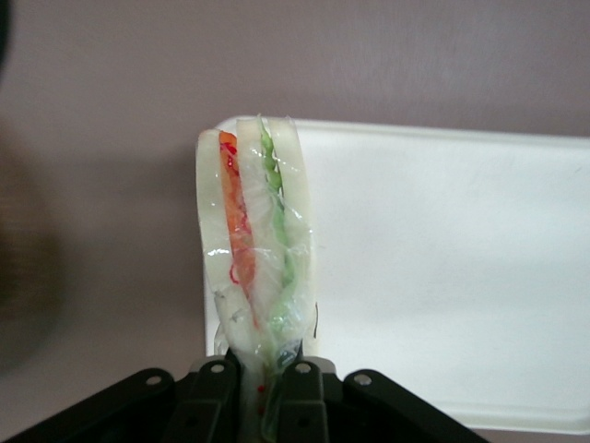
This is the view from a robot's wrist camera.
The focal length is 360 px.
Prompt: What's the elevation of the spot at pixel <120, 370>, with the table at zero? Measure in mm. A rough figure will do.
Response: 0

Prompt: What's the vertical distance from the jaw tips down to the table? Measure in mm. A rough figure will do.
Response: 140

